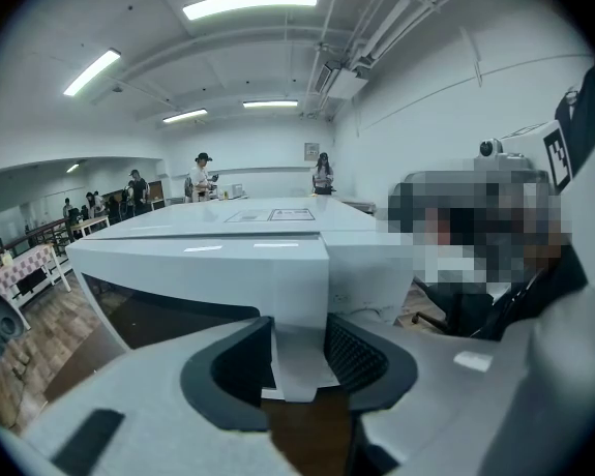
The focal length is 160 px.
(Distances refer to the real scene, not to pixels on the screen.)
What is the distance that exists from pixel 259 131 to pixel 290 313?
537.9 cm

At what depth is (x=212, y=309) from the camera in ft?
0.270

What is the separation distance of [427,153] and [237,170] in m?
4.796

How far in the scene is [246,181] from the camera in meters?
4.729

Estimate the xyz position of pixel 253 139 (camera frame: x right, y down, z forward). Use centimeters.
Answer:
(-134.4, -304.4, 423.5)

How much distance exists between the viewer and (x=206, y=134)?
3933 mm

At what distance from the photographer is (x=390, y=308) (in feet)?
0.398

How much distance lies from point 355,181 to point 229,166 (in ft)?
12.341

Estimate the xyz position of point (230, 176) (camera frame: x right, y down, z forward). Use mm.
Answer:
(-2146, -1992, 4591)

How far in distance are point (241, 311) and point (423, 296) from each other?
2.006m

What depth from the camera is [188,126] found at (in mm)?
3723

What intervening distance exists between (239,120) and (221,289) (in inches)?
219.33

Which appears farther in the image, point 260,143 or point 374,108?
point 260,143

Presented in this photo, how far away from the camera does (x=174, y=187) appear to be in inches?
172.05

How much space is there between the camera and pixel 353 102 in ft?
9.531

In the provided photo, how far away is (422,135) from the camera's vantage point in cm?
151.4

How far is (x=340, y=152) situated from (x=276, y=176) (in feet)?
6.823

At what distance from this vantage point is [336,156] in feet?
14.391

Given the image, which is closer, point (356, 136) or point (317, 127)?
point (356, 136)

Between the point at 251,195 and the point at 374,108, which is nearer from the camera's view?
the point at 374,108

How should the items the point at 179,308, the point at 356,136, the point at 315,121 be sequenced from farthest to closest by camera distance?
1. the point at 315,121
2. the point at 356,136
3. the point at 179,308

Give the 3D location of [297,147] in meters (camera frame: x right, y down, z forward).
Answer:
(0.013, -2.832, 4.496)

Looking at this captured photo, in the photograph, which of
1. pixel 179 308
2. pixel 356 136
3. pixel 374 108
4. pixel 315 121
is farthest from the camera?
pixel 315 121
